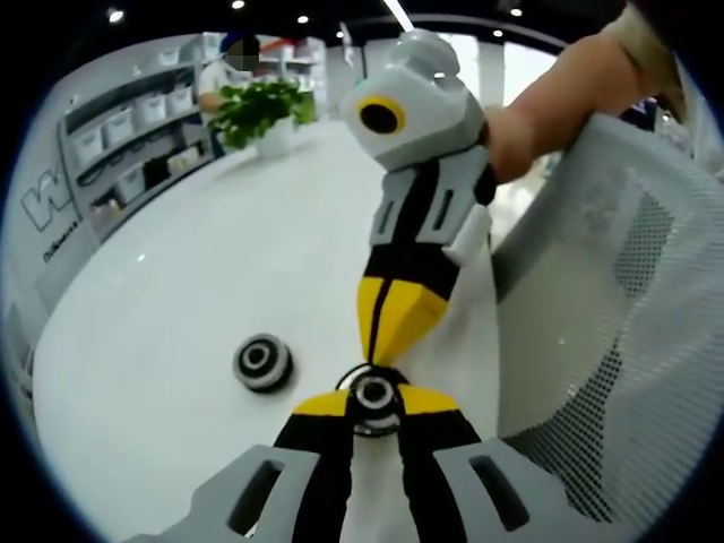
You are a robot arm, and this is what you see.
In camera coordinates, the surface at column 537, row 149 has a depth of 14 cm.
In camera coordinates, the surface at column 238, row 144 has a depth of 61 cm.
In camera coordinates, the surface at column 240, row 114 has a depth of 53 cm.
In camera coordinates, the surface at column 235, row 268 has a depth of 25 cm.
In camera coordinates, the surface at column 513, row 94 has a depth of 330 cm.
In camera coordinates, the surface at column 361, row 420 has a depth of 11 cm.
